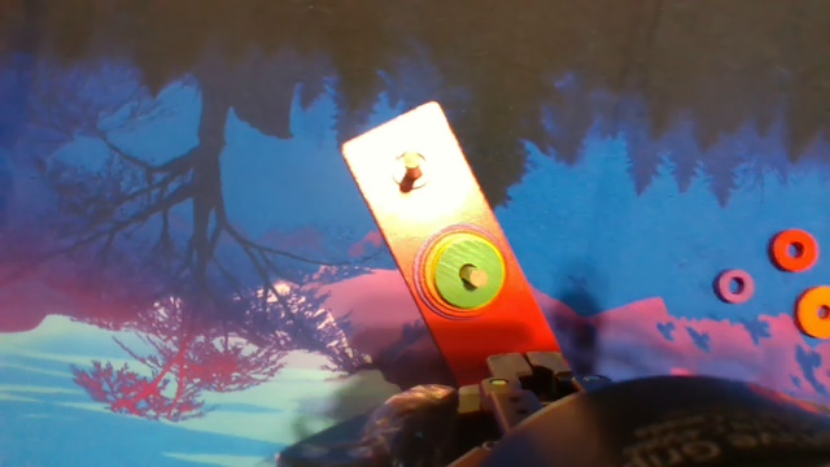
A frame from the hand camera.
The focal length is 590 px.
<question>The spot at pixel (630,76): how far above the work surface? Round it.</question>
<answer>0 in.</answer>
